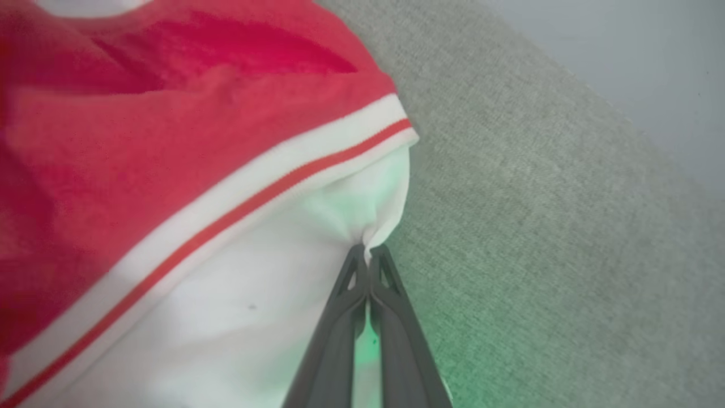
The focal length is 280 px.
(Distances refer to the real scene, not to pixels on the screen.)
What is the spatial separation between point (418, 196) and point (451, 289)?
43 mm

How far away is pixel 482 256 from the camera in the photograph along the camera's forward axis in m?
0.123

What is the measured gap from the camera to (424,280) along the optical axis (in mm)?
121

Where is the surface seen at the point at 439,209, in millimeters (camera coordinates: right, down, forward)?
(35, 3, 123)

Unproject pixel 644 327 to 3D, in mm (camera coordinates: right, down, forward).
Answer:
(124, 54, 116)

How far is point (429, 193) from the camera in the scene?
0.399ft

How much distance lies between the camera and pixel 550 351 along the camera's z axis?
124 millimetres

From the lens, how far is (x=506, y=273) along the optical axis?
0.403ft

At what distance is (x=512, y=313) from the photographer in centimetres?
12.3

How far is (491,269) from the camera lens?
0.405ft

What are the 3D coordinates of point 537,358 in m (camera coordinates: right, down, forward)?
(0.080, 0.070, 0.124)

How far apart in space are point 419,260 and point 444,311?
0.025m

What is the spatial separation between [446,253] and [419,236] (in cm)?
1.4

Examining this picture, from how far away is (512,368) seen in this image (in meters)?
0.122

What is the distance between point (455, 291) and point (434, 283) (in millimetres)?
10

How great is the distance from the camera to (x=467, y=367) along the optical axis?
4.65 inches
